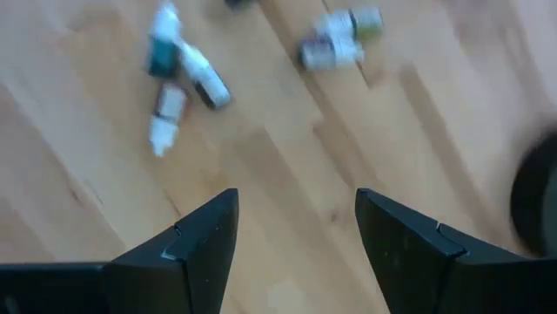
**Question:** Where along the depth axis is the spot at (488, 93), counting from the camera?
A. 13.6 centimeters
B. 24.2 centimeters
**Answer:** B

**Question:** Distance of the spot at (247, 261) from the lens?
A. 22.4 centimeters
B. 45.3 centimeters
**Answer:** A

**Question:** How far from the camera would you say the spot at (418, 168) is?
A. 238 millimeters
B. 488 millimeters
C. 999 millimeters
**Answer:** A

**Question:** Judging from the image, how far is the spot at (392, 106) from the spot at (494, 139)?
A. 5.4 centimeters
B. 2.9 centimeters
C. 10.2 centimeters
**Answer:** C

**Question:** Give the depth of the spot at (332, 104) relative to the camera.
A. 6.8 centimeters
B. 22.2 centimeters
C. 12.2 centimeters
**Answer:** B

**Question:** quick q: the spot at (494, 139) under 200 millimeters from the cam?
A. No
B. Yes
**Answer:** A

